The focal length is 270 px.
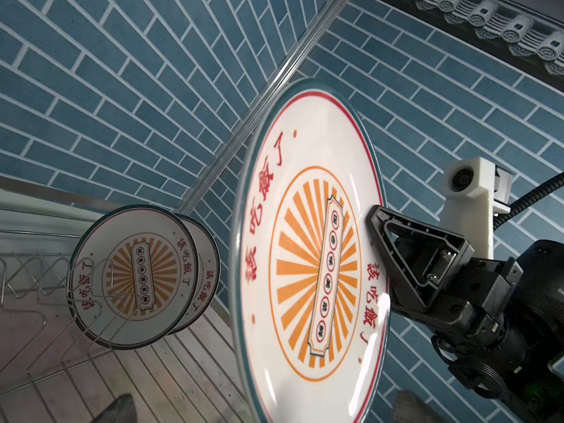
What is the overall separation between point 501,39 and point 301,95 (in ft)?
2.637

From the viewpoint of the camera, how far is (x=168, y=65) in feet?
1.867

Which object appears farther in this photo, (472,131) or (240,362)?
(472,131)

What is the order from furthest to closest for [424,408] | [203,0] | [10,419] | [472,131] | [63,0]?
[472,131], [203,0], [63,0], [10,419], [424,408]

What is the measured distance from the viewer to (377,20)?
0.801 m

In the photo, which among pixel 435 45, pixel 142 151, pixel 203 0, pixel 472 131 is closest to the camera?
pixel 203 0

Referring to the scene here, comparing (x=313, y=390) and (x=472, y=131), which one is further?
(x=472, y=131)

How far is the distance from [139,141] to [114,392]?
0.485 m

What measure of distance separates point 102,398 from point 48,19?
0.486 metres

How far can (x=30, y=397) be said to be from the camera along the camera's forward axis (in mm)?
232

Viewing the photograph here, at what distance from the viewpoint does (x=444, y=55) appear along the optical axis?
732mm

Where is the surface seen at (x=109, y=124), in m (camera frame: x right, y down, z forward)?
(-0.345, -0.158, 0.541)

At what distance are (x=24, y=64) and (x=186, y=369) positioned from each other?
49.3cm

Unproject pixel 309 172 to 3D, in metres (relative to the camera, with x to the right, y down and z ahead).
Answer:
(0.013, -0.017, 0.140)

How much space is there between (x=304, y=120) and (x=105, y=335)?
35.0cm

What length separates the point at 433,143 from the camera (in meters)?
0.701

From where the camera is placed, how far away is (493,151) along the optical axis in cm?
66.0

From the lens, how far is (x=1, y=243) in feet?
1.153

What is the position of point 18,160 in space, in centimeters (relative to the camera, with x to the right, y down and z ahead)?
(-45.6, -8.3, 45.4)

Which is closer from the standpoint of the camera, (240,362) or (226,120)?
(240,362)

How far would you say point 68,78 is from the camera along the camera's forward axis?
451 millimetres

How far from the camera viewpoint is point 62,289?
36.5cm

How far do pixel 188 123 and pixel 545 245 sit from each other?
678 millimetres
